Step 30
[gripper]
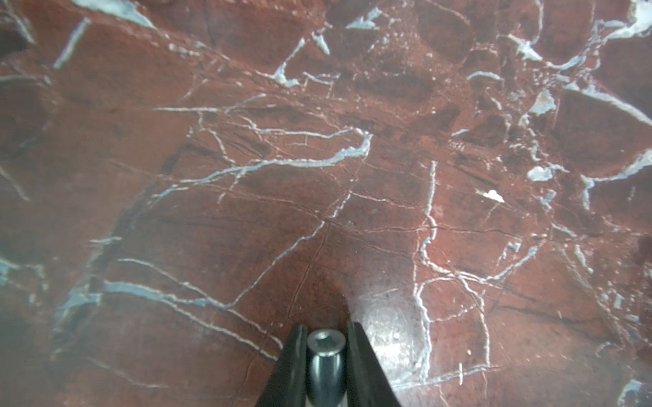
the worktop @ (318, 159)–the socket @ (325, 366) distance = 0.074m.
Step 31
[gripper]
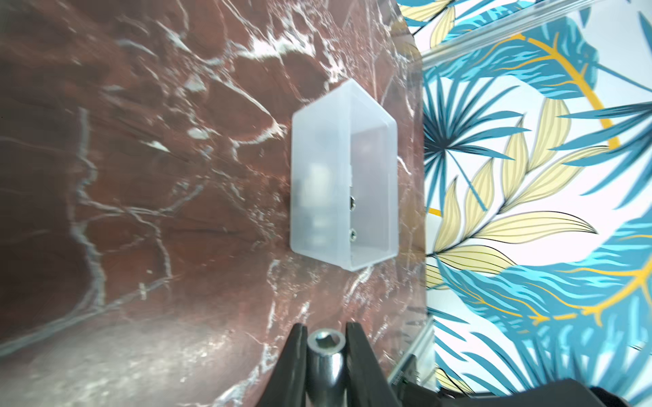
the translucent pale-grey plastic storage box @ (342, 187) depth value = 0.180m.
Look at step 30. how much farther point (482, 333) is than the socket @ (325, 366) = 0.027m.
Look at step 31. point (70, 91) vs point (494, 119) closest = Point (70, 91).
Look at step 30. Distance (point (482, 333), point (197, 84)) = 0.163m.
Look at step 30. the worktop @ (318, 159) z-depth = 0.098m.
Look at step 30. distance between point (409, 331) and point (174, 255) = 0.106m.
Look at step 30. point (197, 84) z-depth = 0.093m.
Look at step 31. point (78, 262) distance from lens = 0.110m.
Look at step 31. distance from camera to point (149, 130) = 0.135m.
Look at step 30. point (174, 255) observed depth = 0.092m.
